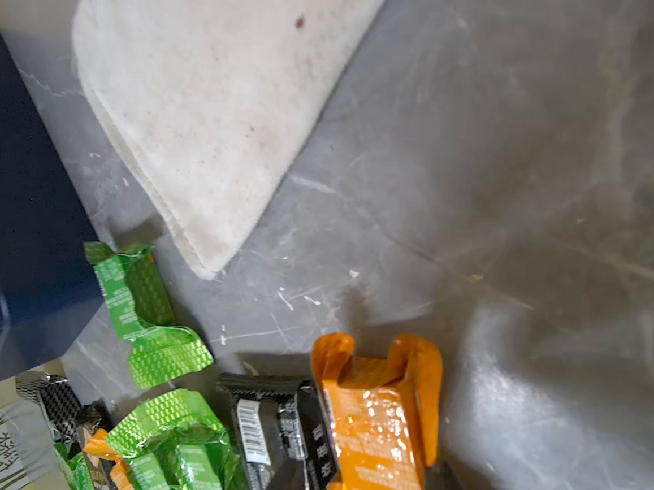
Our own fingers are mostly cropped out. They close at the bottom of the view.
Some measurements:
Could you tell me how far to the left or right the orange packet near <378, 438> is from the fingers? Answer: 7 mm to the right
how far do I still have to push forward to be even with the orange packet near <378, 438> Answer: approx. 22 mm
